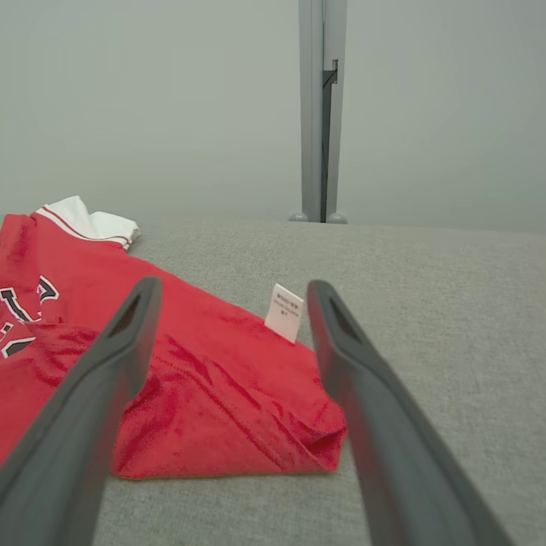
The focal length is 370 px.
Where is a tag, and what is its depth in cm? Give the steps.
Location: (282, 321)
Opposite edges: (279, 334), (290, 292)
Apparent size = √((290 - 279)² + (334 - 292)²) = 43 px
Physical size ≈ 2.9 cm
Depth = focal length · physical size / apparent size = 370 · 2.9 / 43 = 25.0 cm
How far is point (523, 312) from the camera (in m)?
0.250
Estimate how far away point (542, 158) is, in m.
0.542
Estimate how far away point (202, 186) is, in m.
0.743
